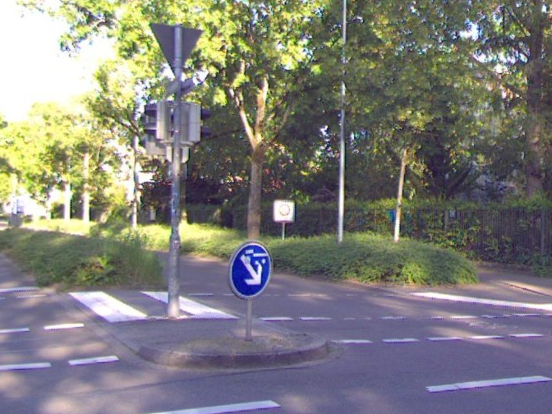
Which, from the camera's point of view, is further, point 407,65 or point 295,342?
point 407,65

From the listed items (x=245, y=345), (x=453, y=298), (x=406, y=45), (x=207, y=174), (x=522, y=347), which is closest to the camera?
(x=245, y=345)

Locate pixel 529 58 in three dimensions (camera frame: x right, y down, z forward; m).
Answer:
(8.08, -4.57, 24.96)

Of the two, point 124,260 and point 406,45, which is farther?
point 406,45

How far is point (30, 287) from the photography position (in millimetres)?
15987

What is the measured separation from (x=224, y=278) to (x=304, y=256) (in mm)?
13714

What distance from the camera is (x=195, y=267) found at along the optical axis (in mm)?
22777

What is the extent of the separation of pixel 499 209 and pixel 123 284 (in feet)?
42.9

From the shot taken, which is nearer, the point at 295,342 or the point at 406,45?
the point at 295,342

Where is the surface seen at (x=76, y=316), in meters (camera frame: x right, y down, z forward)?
(-2.79, 1.52, 12.20)

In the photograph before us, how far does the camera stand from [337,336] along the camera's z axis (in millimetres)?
10367

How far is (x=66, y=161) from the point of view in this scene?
230 ft

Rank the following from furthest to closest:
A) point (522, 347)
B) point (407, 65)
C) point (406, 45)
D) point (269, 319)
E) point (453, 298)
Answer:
point (406, 45) → point (407, 65) → point (453, 298) → point (269, 319) → point (522, 347)

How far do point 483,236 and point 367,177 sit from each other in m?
12.4

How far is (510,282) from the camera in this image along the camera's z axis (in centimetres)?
1868

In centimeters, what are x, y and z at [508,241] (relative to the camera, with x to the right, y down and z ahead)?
(688, 96, 2317)

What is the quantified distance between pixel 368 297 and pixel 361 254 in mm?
4634

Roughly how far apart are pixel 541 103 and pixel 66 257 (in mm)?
16081

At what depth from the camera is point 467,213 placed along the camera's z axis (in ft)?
81.5

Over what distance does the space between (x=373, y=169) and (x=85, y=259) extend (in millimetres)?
21037

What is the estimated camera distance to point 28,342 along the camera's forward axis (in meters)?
10.1

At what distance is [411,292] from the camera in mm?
17205

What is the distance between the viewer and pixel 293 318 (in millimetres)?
12176
